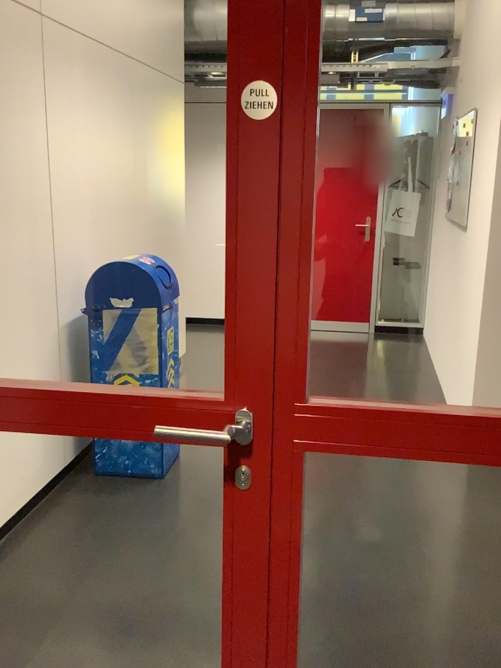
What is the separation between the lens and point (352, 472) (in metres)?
3.69

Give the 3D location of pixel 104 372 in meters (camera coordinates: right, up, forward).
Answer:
(-0.72, -0.19, 3.64)

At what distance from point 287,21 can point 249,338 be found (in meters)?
0.52

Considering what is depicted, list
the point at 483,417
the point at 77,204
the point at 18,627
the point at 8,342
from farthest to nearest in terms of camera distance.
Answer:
the point at 77,204, the point at 8,342, the point at 18,627, the point at 483,417

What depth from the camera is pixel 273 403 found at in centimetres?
134

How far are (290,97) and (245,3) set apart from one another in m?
0.16

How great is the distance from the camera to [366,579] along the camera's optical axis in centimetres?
279

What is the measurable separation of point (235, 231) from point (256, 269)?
74 millimetres

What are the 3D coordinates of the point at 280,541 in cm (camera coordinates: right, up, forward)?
(6, -40, 139)

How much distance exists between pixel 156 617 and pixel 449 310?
267 cm

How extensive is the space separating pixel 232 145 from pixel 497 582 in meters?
2.21

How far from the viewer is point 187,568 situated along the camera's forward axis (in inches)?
112

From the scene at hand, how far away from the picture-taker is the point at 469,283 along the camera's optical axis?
4.03m

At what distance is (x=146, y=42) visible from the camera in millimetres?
4864

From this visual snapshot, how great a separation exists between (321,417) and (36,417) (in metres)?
0.55

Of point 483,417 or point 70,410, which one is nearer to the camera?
point 483,417

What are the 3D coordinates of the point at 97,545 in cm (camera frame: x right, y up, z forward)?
(-63, -87, 301)

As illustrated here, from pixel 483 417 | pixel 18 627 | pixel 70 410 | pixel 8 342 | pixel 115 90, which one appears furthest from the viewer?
pixel 115 90

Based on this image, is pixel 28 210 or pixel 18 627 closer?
pixel 18 627

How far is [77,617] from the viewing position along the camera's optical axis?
2507 mm

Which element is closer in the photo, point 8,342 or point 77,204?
point 8,342

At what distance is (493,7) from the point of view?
3883 mm

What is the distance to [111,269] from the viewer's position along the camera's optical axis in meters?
3.57
